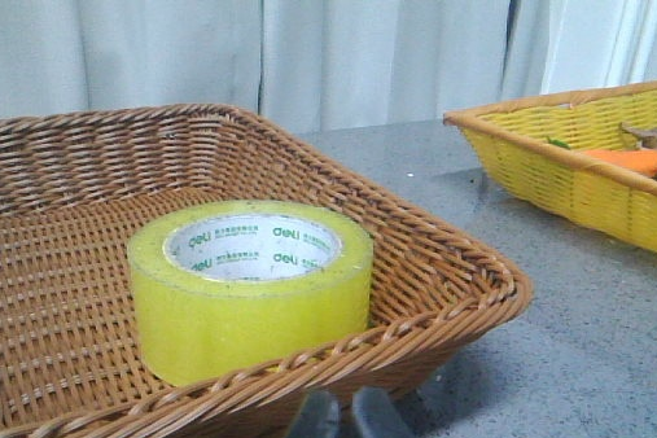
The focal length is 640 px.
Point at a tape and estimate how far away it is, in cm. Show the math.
Pixel: (242, 284)
Opposite edges: (135, 309), (370, 245)
Apparent size = √((370 - 135)² + (309 - 245)²) = 244 px
True size ≈ 10.8 cm
Distance = focal length × true size / apparent size = 640 × 10.8 / 244 = 28.3 cm
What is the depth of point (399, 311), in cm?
32.6
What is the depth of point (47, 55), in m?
0.554
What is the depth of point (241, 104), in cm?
64.8
